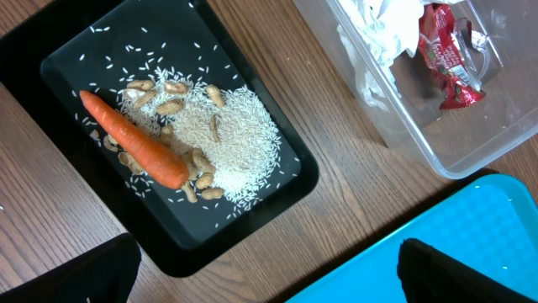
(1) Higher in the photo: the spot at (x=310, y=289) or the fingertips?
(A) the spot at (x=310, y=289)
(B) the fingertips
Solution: B
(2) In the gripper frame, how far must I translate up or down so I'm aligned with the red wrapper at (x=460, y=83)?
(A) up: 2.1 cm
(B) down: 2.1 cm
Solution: A
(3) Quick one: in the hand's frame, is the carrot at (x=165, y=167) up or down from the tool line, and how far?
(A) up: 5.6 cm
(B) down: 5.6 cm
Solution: B
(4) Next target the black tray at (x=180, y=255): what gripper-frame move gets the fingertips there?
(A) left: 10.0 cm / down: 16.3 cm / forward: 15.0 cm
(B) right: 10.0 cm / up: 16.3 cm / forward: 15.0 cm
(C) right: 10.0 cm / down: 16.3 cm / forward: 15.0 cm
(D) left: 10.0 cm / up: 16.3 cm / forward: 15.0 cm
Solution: A
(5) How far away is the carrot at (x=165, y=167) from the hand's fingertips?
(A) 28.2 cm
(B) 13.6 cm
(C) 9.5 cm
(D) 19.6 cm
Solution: D
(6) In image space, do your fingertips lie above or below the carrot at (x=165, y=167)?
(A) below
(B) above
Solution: A
